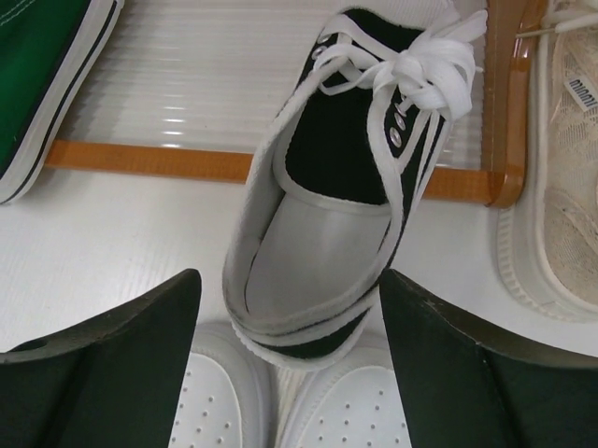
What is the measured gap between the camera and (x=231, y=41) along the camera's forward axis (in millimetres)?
285

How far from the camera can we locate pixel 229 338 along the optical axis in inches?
8.90

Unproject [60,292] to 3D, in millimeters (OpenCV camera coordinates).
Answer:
(-178, 49, 270)

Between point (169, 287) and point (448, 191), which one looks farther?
point (448, 191)

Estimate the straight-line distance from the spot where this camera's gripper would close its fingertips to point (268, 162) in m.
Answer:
0.051

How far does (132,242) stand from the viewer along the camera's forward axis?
0.270 m

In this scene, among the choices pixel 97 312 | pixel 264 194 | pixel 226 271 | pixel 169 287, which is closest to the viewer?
pixel 169 287

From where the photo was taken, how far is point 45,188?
0.285 meters

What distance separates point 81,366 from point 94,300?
232 mm

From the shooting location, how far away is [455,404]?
3.17 inches

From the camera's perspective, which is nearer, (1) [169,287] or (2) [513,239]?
(1) [169,287]

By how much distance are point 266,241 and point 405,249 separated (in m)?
0.107

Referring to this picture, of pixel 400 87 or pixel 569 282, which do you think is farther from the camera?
pixel 569 282

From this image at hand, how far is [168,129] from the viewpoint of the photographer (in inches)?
10.95

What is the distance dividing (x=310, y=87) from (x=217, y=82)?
151mm

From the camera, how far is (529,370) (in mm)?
56

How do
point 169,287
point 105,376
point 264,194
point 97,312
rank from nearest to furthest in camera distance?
1. point 105,376
2. point 169,287
3. point 264,194
4. point 97,312

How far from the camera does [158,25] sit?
0.970ft

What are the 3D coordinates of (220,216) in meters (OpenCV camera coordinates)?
(-0.056, -0.008, 0.266)

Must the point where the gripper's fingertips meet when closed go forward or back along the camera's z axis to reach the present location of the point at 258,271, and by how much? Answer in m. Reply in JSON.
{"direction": "forward", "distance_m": 0.030}

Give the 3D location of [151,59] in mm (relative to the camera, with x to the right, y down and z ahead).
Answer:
(-118, -135, 291)

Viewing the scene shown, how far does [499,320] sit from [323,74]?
7.42 inches

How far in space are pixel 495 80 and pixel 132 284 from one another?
287 mm

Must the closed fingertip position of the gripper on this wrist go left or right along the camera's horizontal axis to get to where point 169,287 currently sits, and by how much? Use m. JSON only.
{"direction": "left", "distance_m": 0.037}

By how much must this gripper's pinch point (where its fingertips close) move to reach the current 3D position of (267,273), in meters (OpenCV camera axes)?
(-0.012, 0.003, 0.032)

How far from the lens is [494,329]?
87 mm

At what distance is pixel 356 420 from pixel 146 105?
0.865ft
